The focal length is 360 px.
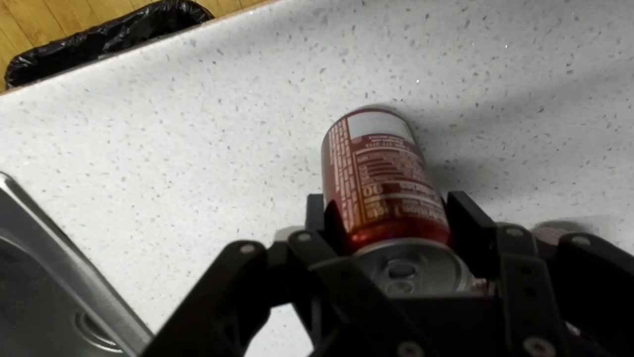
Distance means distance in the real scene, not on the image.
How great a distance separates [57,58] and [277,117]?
1.922ft

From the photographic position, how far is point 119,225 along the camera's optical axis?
0.892 feet

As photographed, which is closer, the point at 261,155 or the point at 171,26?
the point at 261,155

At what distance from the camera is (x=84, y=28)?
105.9 cm

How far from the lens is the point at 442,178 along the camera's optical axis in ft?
0.771

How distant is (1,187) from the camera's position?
0.831 ft

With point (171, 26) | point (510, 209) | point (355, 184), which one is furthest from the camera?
point (171, 26)

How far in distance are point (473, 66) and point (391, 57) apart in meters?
0.045

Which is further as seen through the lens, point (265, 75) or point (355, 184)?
point (265, 75)

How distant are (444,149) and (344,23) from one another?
9.7 cm

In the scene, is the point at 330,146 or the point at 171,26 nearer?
the point at 330,146

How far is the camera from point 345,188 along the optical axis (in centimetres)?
15.5

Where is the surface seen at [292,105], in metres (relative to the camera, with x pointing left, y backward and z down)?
(0.016, -0.214, -0.041)

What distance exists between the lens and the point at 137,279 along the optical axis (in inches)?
11.95

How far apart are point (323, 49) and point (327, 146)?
53 millimetres

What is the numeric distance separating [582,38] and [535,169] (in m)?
0.079

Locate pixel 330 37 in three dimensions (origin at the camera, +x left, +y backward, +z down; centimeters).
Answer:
(-0.5, -19.3, -7.3)

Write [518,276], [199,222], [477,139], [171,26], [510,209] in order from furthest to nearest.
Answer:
[171,26] → [199,222] → [510,209] → [477,139] → [518,276]

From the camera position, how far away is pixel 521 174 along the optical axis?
0.230 m

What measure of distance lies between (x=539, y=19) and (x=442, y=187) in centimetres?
10.8

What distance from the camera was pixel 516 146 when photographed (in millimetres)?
220

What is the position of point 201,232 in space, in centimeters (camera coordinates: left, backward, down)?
(8.9, -27.1, 4.4)

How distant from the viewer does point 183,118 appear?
222 millimetres
